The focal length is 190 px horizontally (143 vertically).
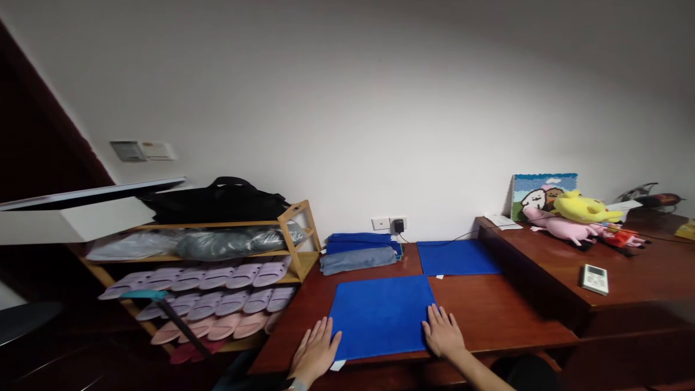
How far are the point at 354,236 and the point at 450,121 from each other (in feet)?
3.134

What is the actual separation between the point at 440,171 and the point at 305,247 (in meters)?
0.878

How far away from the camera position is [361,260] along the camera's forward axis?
85.2cm

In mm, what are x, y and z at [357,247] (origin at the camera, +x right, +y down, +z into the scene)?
(49, 322, 910)

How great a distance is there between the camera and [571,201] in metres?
0.501

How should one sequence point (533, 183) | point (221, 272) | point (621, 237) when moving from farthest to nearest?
point (221, 272), point (533, 183), point (621, 237)

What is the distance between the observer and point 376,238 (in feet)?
2.970

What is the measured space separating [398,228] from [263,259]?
2.283 ft

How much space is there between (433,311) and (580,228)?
675mm

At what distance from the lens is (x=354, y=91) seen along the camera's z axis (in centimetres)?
87.1

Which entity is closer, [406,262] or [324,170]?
[406,262]

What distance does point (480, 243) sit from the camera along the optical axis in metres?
0.843

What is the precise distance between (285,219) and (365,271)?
433 millimetres

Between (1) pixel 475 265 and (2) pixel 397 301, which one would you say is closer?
(2) pixel 397 301

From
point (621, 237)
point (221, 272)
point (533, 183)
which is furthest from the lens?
point (221, 272)

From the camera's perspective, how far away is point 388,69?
83.0 cm

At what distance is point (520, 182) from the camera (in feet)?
2.345

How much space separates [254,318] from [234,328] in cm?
7.3

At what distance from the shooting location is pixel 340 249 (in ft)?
3.078

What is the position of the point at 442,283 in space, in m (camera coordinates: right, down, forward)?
(0.354, 0.446, 0.644)

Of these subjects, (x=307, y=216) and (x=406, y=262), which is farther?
(x=307, y=216)

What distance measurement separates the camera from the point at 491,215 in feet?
2.718

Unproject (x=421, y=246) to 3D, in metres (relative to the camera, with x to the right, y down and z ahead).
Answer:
(0.373, 0.349, 0.907)
